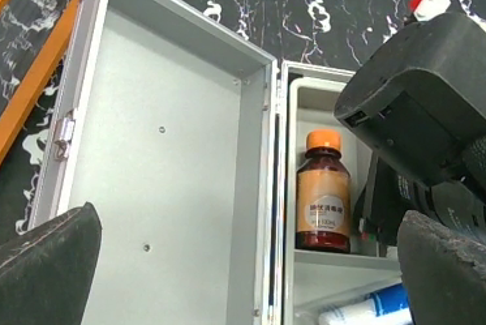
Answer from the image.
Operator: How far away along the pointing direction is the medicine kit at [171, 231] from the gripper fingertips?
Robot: 10.5 cm along the approach axis.
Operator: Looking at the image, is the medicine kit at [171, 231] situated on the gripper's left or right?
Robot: For the medicine kit at [171, 231], it's left.
